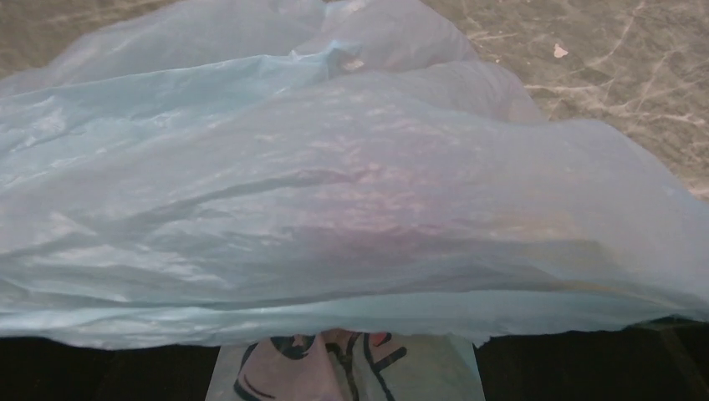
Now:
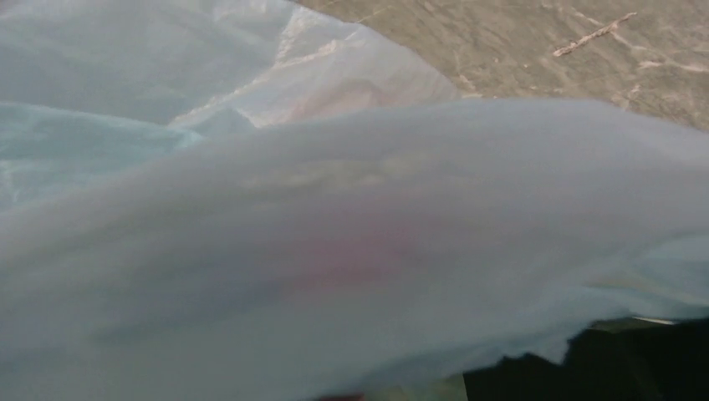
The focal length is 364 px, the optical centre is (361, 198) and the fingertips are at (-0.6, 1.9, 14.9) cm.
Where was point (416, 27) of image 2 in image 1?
out of view
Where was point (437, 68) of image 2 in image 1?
[447, 16]
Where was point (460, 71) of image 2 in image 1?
[467, 14]
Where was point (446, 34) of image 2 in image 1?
out of view
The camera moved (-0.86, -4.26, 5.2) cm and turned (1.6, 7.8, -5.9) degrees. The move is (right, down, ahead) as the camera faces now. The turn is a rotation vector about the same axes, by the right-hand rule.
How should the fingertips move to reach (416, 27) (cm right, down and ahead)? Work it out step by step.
In image 1: out of view, so can't triangulate
Depth by eye ≈ 25.3 cm
Right of the camera = (x - centre x) · depth / focal length = (416 - 361) · 25.3 / 364 = 3.8 cm
Down from the camera = (y - centre y) · depth / focal length = (27 - 198) · 25.3 / 364 = -11.9 cm
From the fingertips = (right, down, depth) - fingertips = (3.8, -11.9, 25.3) - (-0.6, 1.9, 14.9) = (4.4, -13.8, 10.4) cm
Between the fingers? no
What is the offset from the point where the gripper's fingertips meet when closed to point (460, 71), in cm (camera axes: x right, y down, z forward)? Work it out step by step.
In image 1: (467, 14)
Lens distortion: small
Without the rotation = (467, 14) rotated by (-1.6, -7.8, 5.9) degrees = (431, 41)
Shift in y = 41 - 71 = -30 px
Pixels from centre = 41 - 198 = -157 px
Depth = (focal length · move down - pixels from centre · move ahead) / shift = (364 · (-4.26) - (-157) · 5.2) / (-30) = (-1550.64 - (-816.4)) / (-30) = -734.24 / (-30) = 24.5 cm
Right of the camera = (x - centre x) · depth / focal length = (460 - 361) · 24.5 / 364 = 6.7 cm
Down from the camera = (y - centre y) · depth / focal length = (71 - 198) · 24.5 / 364 = -8.5 cm
From the fingertips = (right, down, depth) - fingertips = (6.7, -8.5, 24.5) - (-0.6, 1.9, 14.9) = (7.3, -10.4, 9.6) cm
Between the fingers? no
